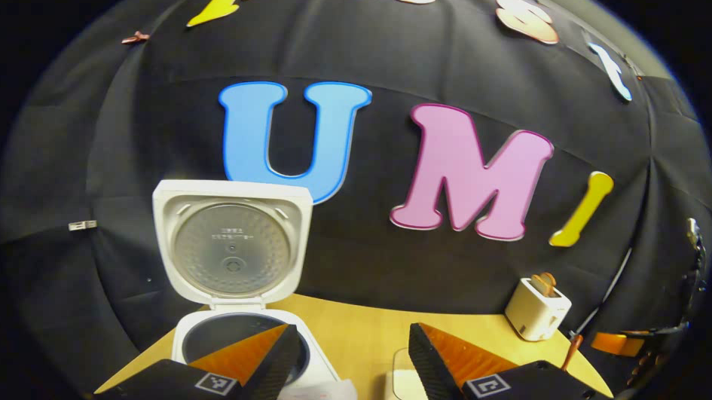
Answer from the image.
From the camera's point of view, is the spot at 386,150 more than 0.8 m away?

no

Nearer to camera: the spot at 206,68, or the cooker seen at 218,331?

the cooker seen at 218,331

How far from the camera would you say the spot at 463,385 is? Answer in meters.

0.058 m

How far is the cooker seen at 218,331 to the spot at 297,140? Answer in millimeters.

453 mm

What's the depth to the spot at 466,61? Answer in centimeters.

41.1 cm

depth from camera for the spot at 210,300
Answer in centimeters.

34.1 cm

